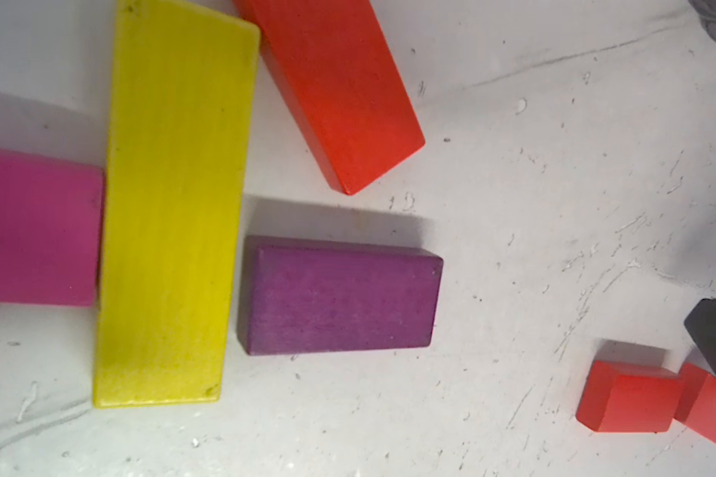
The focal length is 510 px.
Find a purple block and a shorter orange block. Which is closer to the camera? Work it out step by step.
Purple block: at (338, 297), depth ≈ 14.6 cm
Shorter orange block: at (629, 397), depth ≈ 23.8 cm
Comparison: 14.6 < 23.8
Closer: purple block
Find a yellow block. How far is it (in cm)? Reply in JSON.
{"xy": [187, 52], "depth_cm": 11.2}
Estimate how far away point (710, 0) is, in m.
0.205
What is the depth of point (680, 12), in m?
0.210
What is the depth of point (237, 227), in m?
0.127
